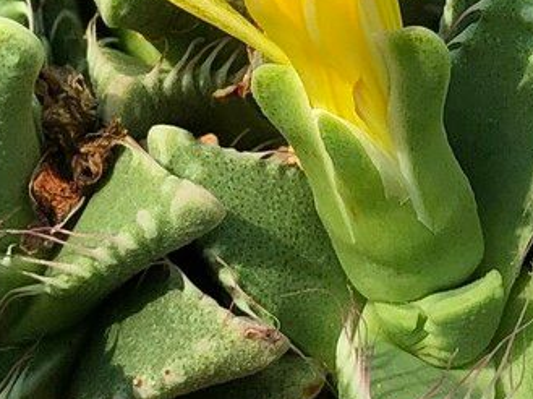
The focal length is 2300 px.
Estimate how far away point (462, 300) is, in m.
0.19
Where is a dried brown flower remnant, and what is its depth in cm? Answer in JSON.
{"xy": [68, 145], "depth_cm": 20.8}
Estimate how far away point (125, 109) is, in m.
0.21
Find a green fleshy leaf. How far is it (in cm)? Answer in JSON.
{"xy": [266, 240], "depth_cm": 20.1}
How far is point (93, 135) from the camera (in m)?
0.21
